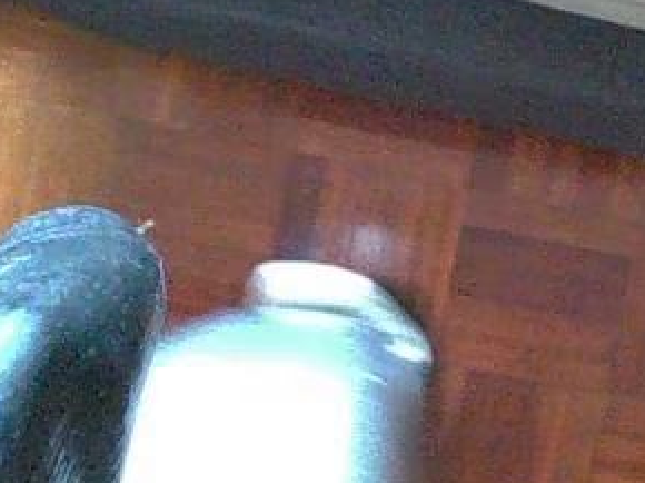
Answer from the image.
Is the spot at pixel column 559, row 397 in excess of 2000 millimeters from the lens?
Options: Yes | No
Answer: No
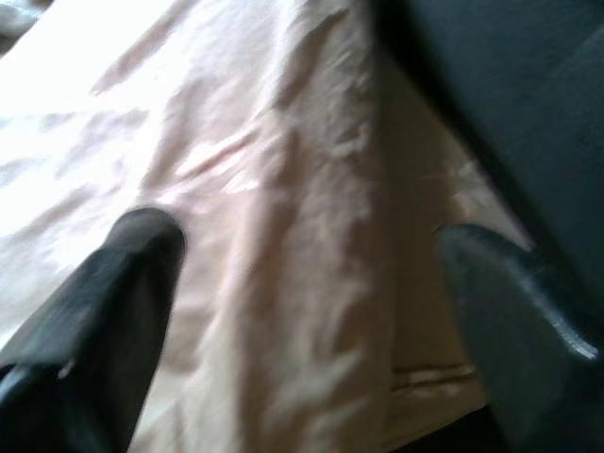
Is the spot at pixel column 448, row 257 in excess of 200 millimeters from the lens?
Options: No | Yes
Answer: No
